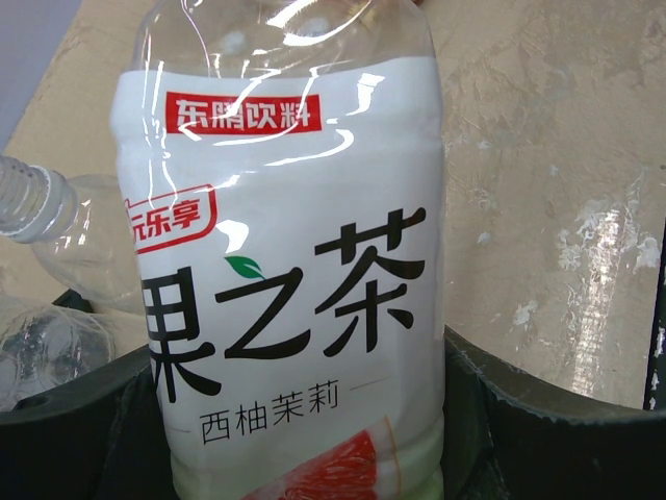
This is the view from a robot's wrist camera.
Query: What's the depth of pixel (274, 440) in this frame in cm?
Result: 8.2
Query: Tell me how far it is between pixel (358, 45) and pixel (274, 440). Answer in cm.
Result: 7.7
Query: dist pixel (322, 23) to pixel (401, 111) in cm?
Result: 2.2
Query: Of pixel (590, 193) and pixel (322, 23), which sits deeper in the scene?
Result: pixel (590, 193)
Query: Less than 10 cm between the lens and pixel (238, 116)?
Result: yes
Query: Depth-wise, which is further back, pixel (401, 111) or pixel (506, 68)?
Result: pixel (506, 68)
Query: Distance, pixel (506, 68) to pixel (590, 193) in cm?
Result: 12.6
